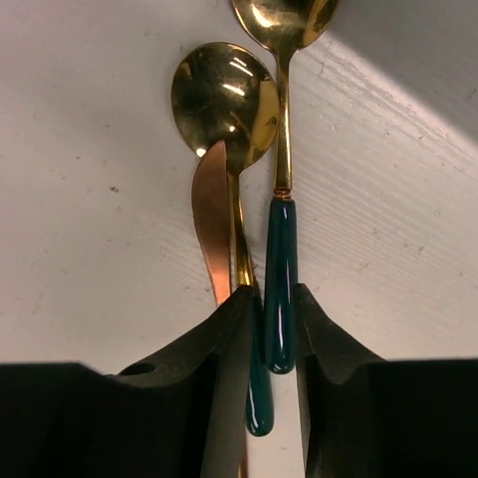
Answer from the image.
sideways offset the spoon seen at 286,25 vs gripper
(in mm) Reply in plain English.
Answer:
The off-center distance of the spoon seen at 286,25 from the gripper centerline is 5 millimetres right.
Project the fingertip-to-spoon seen at 286,25 vector onto the approach axis: how long is it, in mm? Reply in plain English.
Answer:
Counting only the direction the gripper points, the spoon seen at 286,25 is ahead of the jaw tips by 69 millimetres.
